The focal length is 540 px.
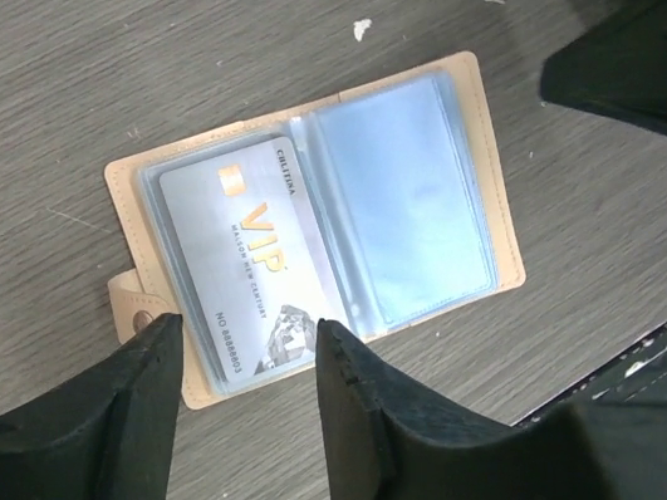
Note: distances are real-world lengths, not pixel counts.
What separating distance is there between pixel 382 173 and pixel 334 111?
33 mm

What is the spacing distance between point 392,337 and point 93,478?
0.18 m

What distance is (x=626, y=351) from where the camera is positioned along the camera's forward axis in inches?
11.15

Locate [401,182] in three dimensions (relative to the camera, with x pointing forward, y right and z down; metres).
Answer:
(0.240, 0.028, -0.029)

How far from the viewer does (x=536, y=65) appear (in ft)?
0.86

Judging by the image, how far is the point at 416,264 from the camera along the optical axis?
24.0cm

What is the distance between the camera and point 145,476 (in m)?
0.10

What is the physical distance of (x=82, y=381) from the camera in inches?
3.64

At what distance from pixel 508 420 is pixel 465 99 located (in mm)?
147

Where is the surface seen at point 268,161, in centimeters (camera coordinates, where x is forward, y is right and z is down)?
(21.5, -2.6, -3.5)

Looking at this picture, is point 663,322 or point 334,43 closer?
point 334,43

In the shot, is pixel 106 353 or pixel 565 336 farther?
pixel 565 336

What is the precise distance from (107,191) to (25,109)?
4.3 cm

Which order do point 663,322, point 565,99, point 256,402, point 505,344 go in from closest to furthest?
point 565,99 < point 256,402 < point 505,344 < point 663,322

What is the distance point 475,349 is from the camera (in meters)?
0.26

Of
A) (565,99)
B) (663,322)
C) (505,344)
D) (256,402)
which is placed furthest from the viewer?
(663,322)

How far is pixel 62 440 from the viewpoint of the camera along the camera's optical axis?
62 mm

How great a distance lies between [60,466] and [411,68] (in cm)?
22.2

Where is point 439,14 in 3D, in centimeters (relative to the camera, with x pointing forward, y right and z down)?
(24.7, 4.5, -10.2)

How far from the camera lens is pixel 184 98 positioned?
21.2cm

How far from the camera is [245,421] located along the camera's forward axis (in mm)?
222

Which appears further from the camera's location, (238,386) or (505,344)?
(505,344)

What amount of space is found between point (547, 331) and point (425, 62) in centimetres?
13.5
